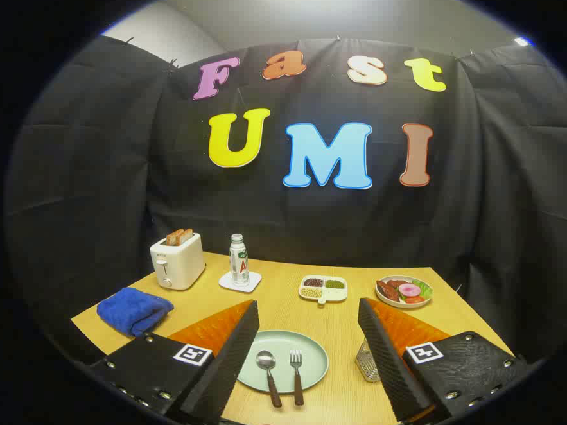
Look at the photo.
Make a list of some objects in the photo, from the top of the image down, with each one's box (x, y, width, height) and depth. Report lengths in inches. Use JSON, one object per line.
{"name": "white toaster", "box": [150, 233, 55, 57], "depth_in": 22.3}
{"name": "white bottle", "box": [229, 234, 20, 52], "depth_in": 25.5}
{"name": "plate of food", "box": [376, 275, 57, 34], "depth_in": 23.8}
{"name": "white divided tray", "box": [298, 275, 50, 30], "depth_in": 24.9}
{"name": "light green plate", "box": [238, 330, 91, 63], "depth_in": 12.9}
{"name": "spoon", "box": [256, 350, 26, 58], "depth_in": 13.3}

